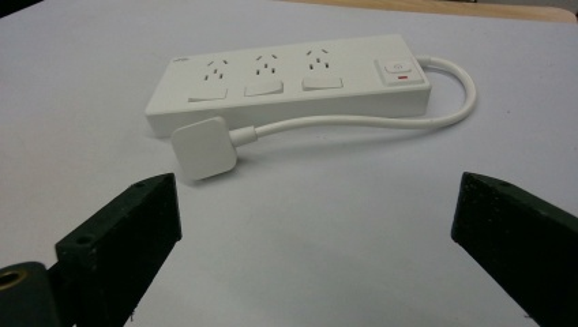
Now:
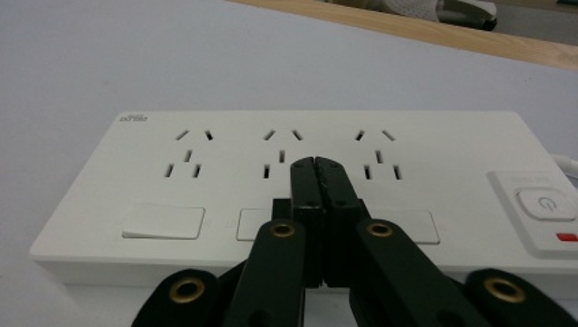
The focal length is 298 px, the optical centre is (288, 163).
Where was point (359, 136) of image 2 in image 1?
[308, 53]
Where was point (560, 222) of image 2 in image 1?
[402, 72]
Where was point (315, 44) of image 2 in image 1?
[290, 17]
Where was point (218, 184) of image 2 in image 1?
[233, 79]
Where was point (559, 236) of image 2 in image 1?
[398, 77]
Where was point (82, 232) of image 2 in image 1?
[168, 103]
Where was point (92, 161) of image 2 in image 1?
[163, 79]
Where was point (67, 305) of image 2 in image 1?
[162, 144]
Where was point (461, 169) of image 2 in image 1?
[360, 60]
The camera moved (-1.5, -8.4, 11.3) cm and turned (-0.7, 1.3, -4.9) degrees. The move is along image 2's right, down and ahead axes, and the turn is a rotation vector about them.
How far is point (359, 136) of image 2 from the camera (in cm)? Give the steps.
Match in image 1: (308, 53)
Lens distortion: small
With the camera's turn undone = (308, 53) rotated by (0.7, -1.3, 4.9) degrees = (311, 51)
Shift in y = 51 - 136 = -85 px
Pixels from centre = 51 - 163 = -112 px
Depth = (focal length * move down - pixels from centre * move ahead) / shift = (298 * (-8.4) - (-112) * 11.3) / (-85) = (-2503.2 - (-1265.6)) / (-85) = -1237.6 / (-85) = 14.6 cm
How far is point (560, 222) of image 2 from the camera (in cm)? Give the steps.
Match in image 1: (402, 72)
Lens distortion: small
With the camera's turn undone = (402, 72) rotated by (0.7, -1.3, 4.9) degrees = (402, 79)
Shift in x = 402 - 560 = -158 px
Pixels from centre = 402 - 288 = 114 px
Depth = (focal length * move right - pixels from centre * move ahead) / shift = (298 * (-1.5) - 114 * 11.3) / (-158) = (-447 - 1288.2) / (-158) = -1735.2 / (-158) = 11.0 cm
